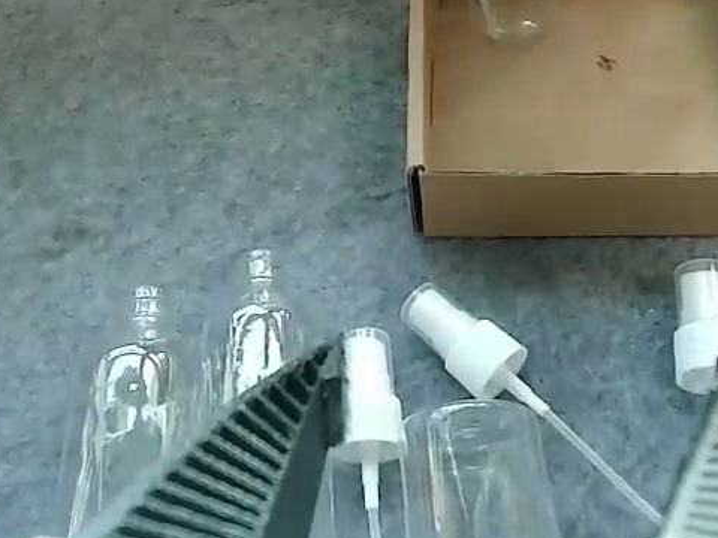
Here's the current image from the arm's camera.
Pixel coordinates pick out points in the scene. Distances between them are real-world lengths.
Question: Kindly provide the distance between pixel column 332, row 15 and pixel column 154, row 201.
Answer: Going straight from pixel column 332, row 15 to pixel column 154, row 201 covers 133mm.

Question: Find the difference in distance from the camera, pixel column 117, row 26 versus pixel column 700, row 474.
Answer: Subtracting the depth of pixel column 700, row 474 from that of pixel column 117, row 26 gives 269mm.

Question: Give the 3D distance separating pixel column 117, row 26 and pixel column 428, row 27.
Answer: Going straight from pixel column 117, row 26 to pixel column 428, row 27 covers 177mm.

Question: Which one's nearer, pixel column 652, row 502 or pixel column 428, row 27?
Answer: Comparing pixel column 652, row 502 and pixel column 428, row 27, the smaller distance from the camera belongs to pixel column 652, row 502.

